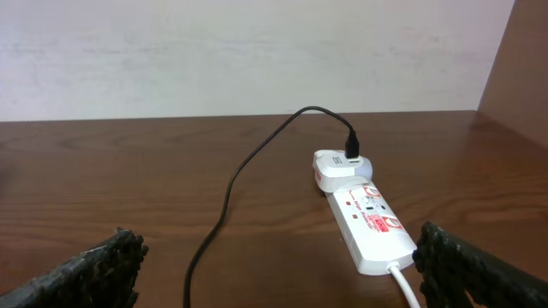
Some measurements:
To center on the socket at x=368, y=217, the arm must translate right.
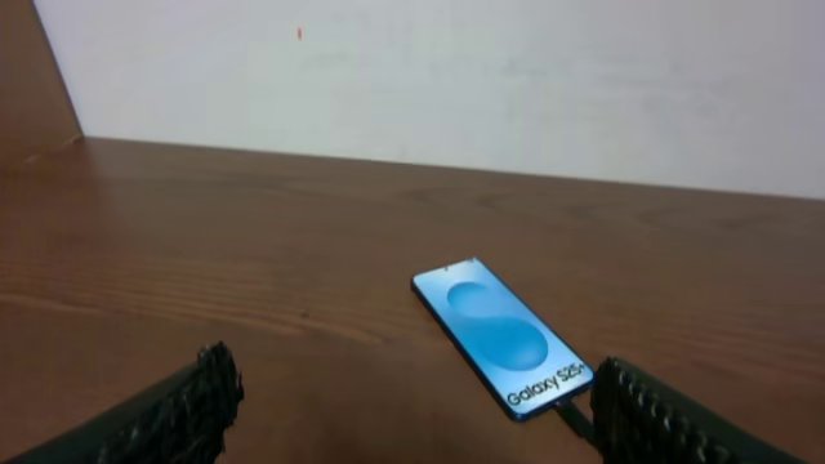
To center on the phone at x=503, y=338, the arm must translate right.
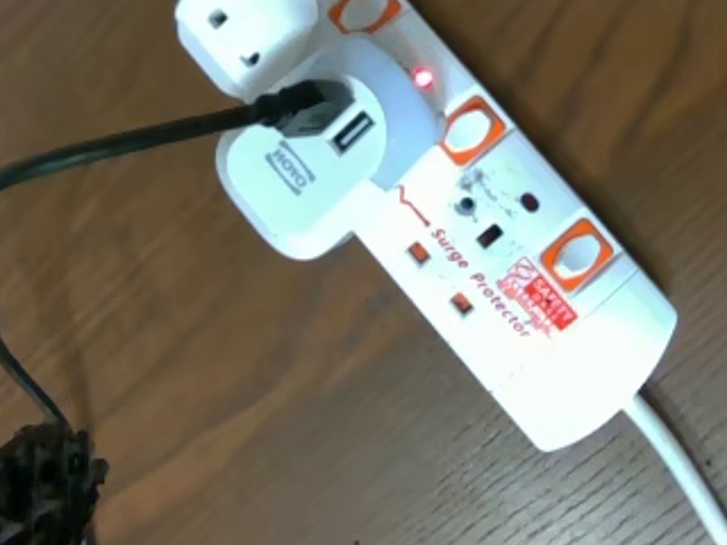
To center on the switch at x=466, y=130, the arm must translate right.
